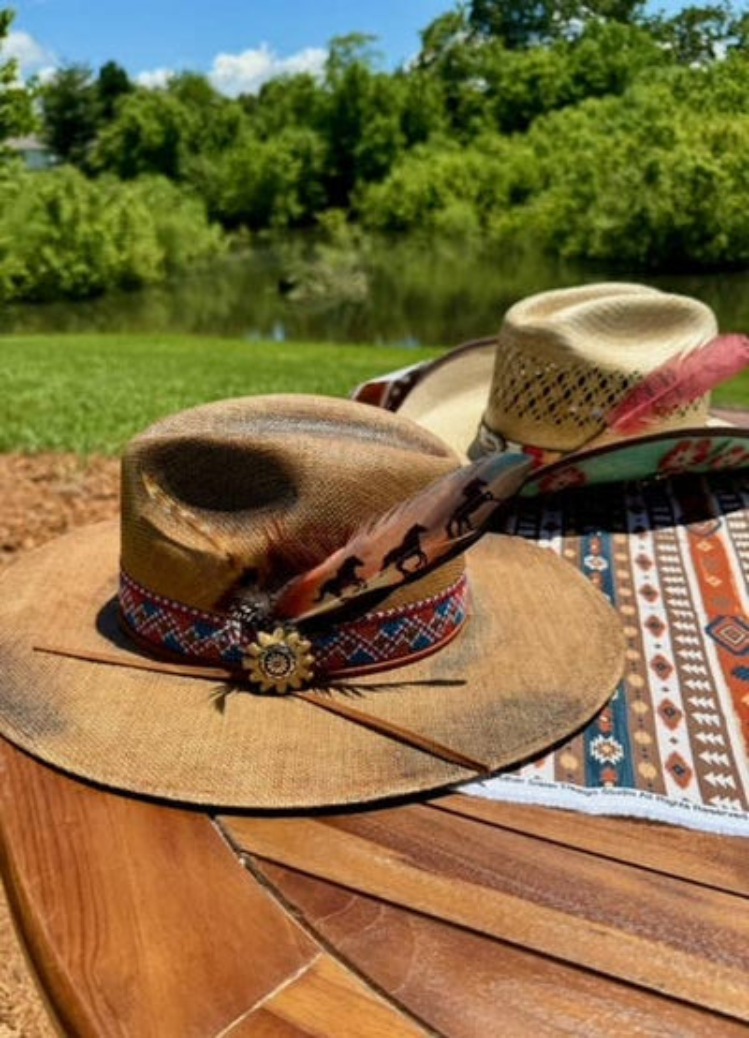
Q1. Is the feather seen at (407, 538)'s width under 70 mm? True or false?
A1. true

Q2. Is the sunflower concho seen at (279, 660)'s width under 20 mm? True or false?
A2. false

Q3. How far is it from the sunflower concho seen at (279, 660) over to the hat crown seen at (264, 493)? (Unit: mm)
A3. roughly 89 mm

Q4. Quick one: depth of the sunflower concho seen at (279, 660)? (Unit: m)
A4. roughly 0.785 m

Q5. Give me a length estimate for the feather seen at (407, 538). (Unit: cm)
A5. roughly 15.2 cm

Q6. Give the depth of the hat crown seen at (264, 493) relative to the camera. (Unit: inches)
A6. roughly 31.5 in

